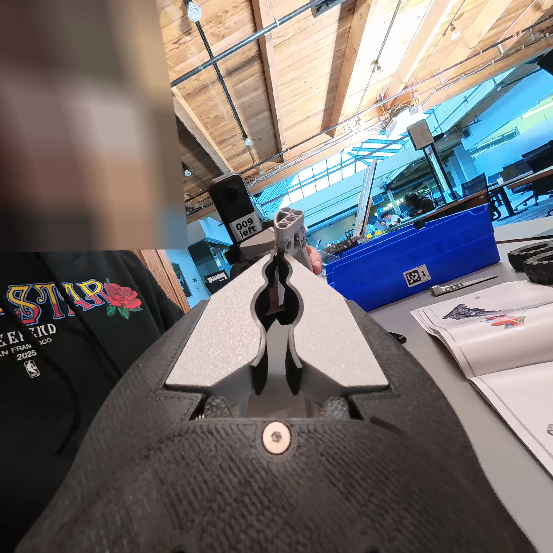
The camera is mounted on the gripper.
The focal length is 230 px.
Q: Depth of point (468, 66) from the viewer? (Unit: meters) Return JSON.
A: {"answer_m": 4.53}
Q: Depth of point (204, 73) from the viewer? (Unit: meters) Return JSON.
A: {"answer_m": 2.86}
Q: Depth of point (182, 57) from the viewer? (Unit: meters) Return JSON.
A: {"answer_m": 2.59}
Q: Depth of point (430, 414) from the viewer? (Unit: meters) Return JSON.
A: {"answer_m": 0.06}
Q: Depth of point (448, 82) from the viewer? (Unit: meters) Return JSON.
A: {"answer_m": 4.65}
